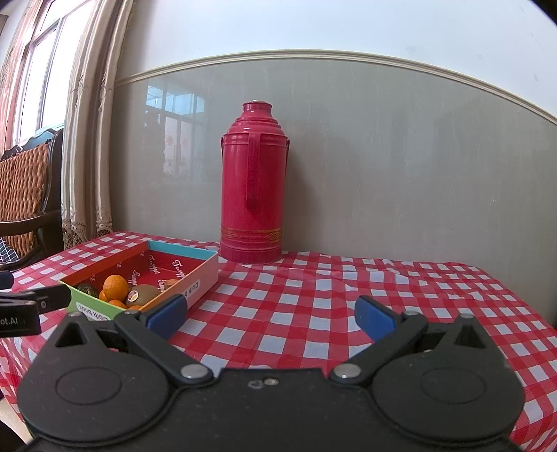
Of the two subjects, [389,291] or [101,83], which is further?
[101,83]

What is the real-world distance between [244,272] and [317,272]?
146 millimetres

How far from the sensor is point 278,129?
522mm

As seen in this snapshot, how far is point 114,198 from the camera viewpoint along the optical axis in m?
0.790

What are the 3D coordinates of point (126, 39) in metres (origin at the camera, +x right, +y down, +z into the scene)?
(-0.565, -0.763, 0.665)

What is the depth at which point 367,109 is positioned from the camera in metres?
0.571

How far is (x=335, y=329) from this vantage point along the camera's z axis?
335 mm

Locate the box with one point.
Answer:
[146,282]

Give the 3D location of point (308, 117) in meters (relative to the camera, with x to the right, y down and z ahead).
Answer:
(0.095, -0.302, 0.608)

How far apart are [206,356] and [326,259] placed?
15.84 inches

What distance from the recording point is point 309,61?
1.870 feet

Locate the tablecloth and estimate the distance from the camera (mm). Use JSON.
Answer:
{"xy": [348, 288], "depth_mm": 447}

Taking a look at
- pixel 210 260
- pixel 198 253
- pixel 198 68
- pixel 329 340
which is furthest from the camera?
pixel 198 68

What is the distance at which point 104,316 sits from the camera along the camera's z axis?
253mm

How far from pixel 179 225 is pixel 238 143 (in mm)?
359

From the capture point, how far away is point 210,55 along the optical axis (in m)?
0.627

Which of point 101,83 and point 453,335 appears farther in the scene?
point 101,83

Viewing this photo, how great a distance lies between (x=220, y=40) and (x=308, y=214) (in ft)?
1.951

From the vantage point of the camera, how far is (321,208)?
65.2cm
